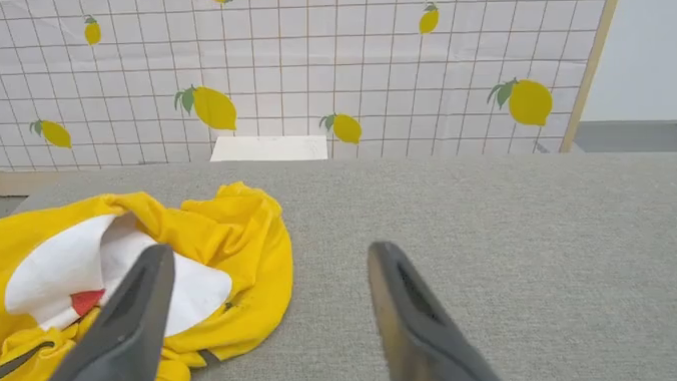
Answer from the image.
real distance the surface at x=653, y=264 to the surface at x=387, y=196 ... 178 mm
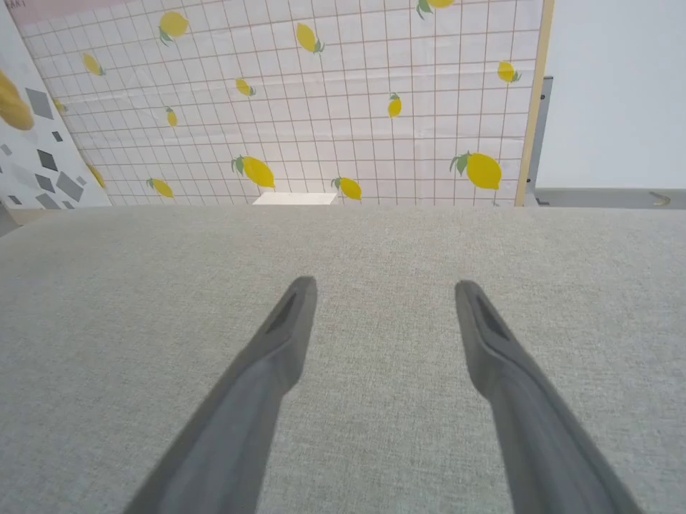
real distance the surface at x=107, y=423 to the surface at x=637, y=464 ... 265 mm
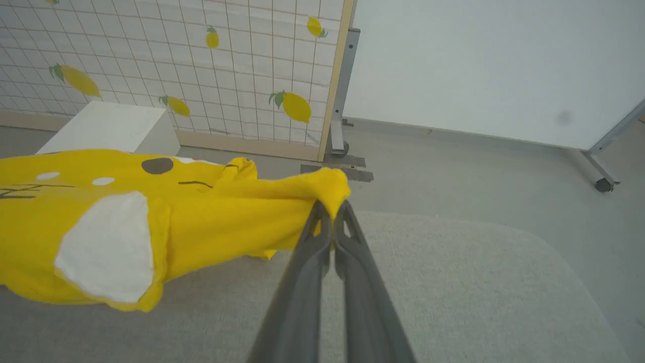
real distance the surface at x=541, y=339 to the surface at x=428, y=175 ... 713 mm
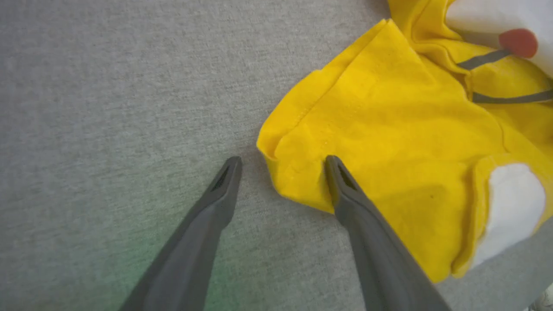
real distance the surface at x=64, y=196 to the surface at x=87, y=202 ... 9 mm
